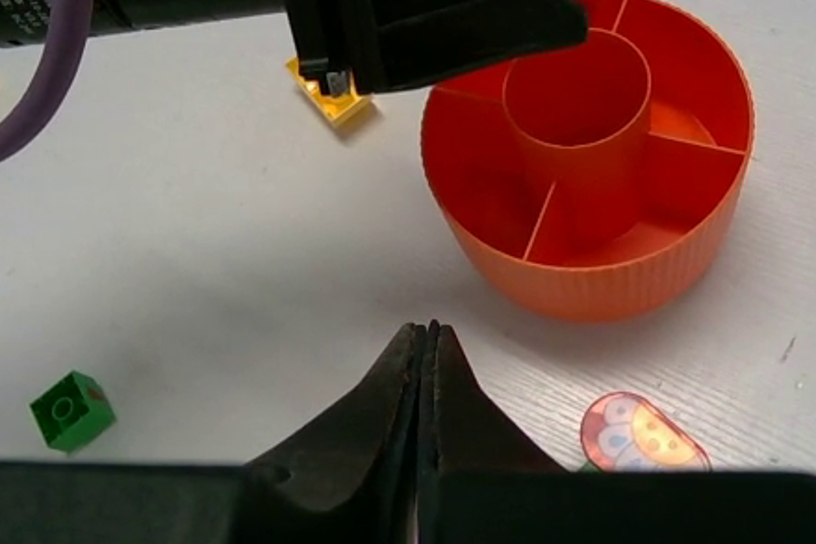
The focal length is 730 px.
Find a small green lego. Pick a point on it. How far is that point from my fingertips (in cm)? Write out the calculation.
Where the fingertips would meet: pixel (427, 342), depth ≈ 14.9 cm
Small green lego: pixel (73, 413), depth ≈ 41.0 cm
Ahead = object depth − fingertip depth = 41.0 − 14.9 = 26.1 cm
Right of the fingertips ≈ -21.3 cm
Down from the fingertips ≈ 7.0 cm
Distance = √(ahead² + right² + down²) = √(26.1² + (-21.3)² + 7.0²) = 34.4 cm
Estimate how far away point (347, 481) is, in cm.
7.2
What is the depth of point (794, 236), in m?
0.380
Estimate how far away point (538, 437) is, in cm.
36.8
